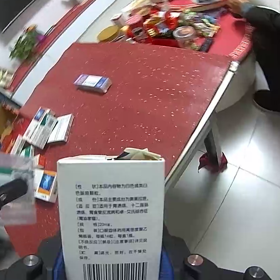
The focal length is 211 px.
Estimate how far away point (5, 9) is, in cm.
147.1
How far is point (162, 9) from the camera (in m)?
0.773
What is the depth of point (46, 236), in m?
0.507
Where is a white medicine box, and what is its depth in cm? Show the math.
Pixel: (112, 208)
Opposite edges: (59, 227), (163, 223)
Apparent size = √((163 − 59)² + (227 − 223)²) = 104 px
Actual size ≈ 4.7 cm
Depth = focal length × actual size ÷ apparent size = 211 × 4.7 ÷ 104 = 9.5 cm
